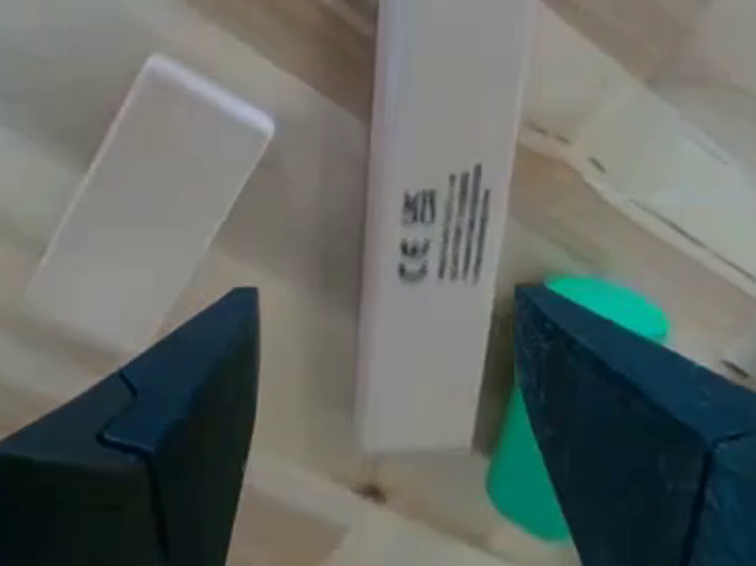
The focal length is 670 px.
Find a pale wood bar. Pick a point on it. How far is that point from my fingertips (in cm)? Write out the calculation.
Where the fingertips would meet: pixel (392, 312), depth: about 10.9 cm
Pale wood bar: pixel (443, 187), depth: about 15.4 cm
Ahead = object depth - fingertip depth = 15.4 - 10.9 = 4.5 cm
Right of the fingertips: about 1.6 cm
Down from the fingertips: about -2.1 cm
Total distance = sqrt(ahead^2 + right^2 + down^2) = sqrt(4.5^2 + 1.6^2 + (-2.1)^2) = 5.2 cm
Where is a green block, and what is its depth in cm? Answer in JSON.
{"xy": [527, 478], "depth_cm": 17.2}
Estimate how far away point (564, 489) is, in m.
0.088
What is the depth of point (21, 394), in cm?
17.1
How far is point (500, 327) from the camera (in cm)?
18.4
